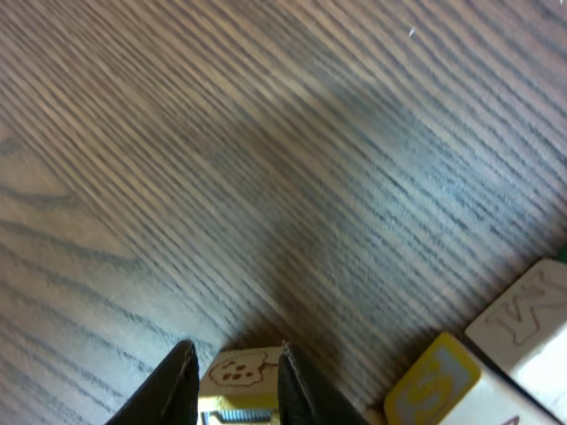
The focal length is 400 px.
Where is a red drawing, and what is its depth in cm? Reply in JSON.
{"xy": [237, 373], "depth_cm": 11.5}
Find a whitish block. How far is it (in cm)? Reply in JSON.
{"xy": [550, 331], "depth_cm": 8.7}
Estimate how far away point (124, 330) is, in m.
0.139
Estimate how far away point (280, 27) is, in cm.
12.2
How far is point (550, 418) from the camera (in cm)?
8.8
